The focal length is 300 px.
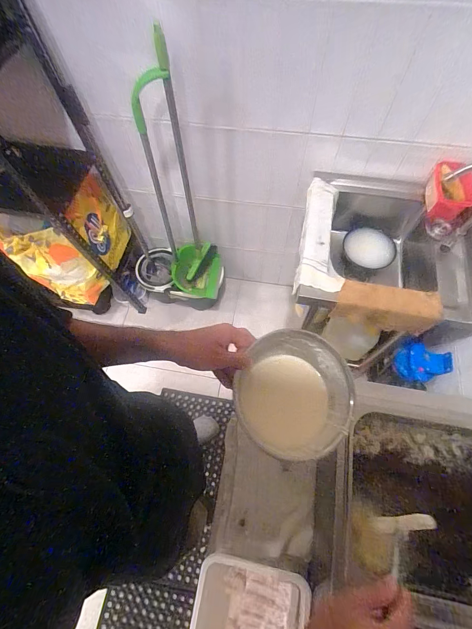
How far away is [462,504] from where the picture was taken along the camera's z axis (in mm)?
516

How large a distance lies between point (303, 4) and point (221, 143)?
1.357ft

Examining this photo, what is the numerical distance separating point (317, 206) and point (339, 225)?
0.490 feet

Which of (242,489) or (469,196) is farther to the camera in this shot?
(469,196)

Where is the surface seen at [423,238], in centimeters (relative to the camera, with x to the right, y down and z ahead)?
(69.6, -28.4, 110.9)

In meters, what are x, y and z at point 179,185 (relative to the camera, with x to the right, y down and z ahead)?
(-0.225, -0.518, 1.198)

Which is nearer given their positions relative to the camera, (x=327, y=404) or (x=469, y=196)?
(x=327, y=404)

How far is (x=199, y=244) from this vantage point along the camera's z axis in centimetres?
149.7

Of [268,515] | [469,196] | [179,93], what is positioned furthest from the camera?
[179,93]

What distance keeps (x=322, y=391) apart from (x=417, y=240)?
2.980ft

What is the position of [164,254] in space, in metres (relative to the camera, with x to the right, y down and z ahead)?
(-0.381, -0.318, 1.588)

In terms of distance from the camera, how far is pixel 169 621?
54.4cm

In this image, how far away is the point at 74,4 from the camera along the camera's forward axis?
75.3cm

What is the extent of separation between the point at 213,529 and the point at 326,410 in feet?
1.163

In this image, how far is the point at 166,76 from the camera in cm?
72.9

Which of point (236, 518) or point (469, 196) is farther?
point (469, 196)

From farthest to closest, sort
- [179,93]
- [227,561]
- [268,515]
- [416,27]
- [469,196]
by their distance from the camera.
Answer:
[179,93]
[469,196]
[416,27]
[268,515]
[227,561]

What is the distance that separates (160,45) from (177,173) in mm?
452

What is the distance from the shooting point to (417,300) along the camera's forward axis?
2.693 ft

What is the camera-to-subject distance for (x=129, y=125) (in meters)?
1.013

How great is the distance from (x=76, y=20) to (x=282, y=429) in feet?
3.671

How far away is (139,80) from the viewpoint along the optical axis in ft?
2.668

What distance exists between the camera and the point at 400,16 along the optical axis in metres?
0.731
